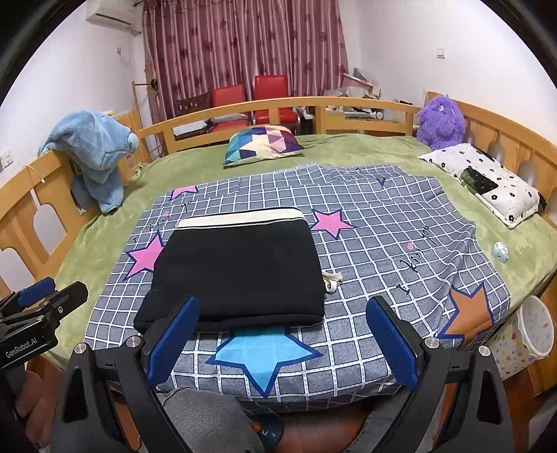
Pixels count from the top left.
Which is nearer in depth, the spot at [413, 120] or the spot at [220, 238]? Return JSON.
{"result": "spot at [220, 238]"}
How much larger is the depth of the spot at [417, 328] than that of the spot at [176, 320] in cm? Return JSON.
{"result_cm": 19.3}
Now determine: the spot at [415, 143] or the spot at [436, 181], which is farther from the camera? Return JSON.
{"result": "spot at [415, 143]"}
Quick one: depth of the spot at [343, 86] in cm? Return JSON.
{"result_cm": 200.8}
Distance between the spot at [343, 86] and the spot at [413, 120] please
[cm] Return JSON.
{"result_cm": 133.3}
